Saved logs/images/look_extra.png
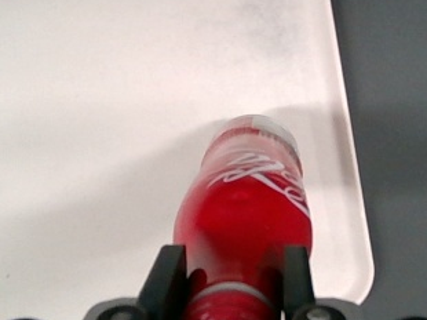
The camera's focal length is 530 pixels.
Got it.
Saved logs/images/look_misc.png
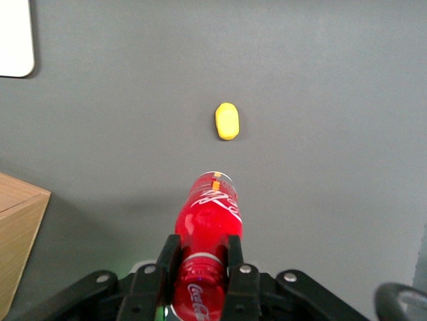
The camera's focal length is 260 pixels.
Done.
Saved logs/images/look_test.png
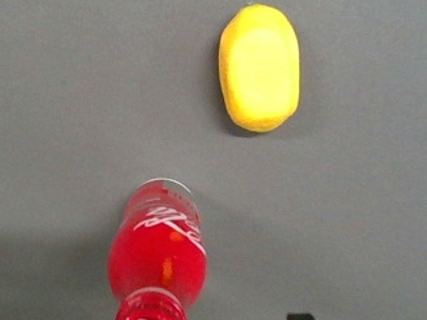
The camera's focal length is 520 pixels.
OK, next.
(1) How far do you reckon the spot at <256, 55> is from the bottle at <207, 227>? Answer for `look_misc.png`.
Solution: 502 millimetres
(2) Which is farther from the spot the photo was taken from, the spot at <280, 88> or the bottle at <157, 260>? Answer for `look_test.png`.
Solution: The spot at <280, 88>
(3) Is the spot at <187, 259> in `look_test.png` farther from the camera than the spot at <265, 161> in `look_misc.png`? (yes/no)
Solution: No
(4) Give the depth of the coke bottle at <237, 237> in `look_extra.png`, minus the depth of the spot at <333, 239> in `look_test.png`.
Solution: -217 millimetres
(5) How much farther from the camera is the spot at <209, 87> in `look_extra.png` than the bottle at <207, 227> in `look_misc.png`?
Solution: 157 millimetres
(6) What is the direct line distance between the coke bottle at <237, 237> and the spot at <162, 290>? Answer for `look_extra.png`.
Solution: 47 millimetres
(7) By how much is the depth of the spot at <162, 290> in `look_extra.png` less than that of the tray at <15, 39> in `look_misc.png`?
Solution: 411 millimetres
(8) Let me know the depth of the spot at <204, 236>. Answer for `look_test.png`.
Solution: 380 millimetres
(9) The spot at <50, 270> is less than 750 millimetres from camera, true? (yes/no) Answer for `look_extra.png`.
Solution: Yes
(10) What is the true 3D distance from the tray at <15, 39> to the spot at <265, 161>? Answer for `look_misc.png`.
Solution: 610 millimetres
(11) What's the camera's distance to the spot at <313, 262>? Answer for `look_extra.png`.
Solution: 350 millimetres
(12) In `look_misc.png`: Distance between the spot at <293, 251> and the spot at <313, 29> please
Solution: 542 millimetres
